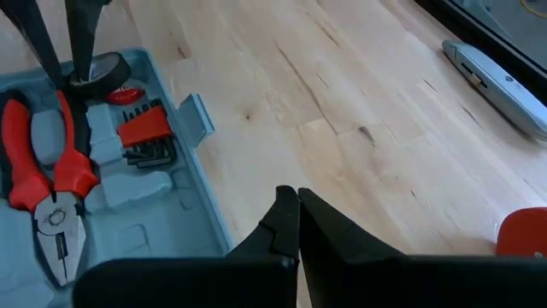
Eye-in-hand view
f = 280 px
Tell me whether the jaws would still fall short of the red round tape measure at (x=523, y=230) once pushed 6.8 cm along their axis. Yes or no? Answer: no
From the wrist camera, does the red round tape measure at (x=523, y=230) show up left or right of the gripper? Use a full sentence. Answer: Aligning the TCP with the red round tape measure at (x=523, y=230) requires a shift to the right.
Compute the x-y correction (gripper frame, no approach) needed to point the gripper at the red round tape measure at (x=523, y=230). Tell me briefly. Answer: Go 14.6 cm to the right and 5.0 cm down.
